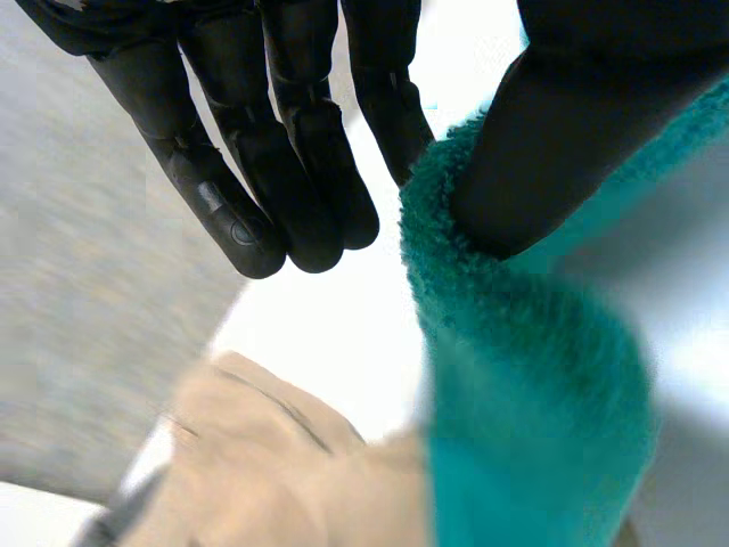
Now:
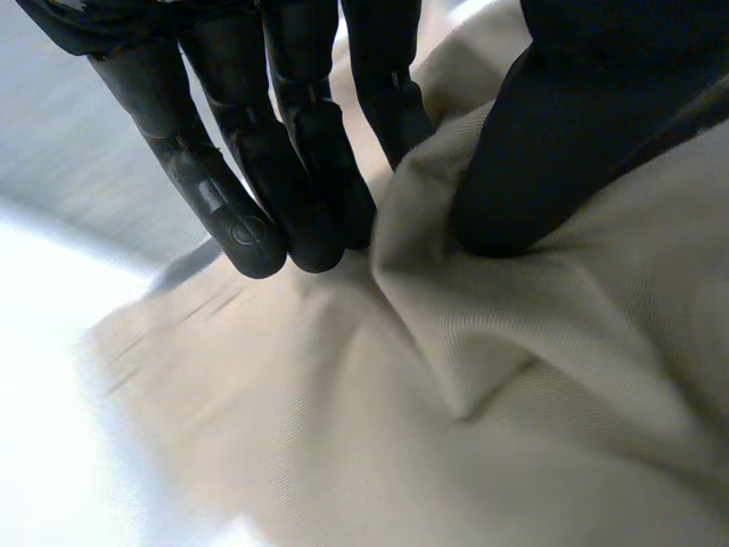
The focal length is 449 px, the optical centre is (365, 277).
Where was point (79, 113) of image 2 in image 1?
[15, 377]
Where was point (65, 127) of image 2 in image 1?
[0, 390]
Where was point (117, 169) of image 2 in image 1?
[47, 417]
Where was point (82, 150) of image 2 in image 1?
[14, 407]
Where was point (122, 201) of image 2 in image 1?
[49, 444]
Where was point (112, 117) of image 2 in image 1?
[46, 376]
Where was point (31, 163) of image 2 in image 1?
out of view
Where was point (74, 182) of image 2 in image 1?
[3, 435]
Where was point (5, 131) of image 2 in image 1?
out of view
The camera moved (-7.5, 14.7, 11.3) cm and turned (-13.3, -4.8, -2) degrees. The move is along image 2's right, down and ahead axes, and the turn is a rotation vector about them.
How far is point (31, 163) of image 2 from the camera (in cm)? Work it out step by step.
In image 1: out of view, so can't triangulate
Estimated depth ≈ 45.8 cm
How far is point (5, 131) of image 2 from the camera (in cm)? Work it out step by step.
In image 1: out of view, so can't triangulate
Estimated depth ≈ 43.9 cm
